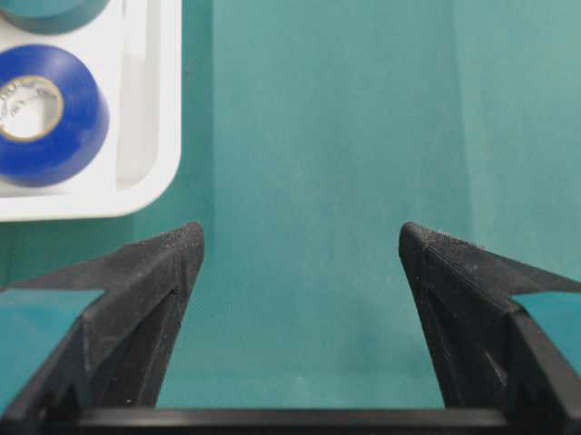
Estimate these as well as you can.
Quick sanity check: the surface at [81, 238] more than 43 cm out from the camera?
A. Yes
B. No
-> B
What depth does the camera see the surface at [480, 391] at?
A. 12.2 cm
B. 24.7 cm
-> A
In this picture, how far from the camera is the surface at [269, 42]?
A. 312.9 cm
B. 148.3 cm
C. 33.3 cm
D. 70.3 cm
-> C
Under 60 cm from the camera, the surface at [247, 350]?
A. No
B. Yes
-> B
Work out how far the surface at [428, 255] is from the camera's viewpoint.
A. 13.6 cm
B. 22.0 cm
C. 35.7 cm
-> A
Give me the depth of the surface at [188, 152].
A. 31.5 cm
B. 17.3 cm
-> A
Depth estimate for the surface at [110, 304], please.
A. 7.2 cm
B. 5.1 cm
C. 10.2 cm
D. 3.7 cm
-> C
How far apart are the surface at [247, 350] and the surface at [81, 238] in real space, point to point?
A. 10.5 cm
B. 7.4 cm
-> A
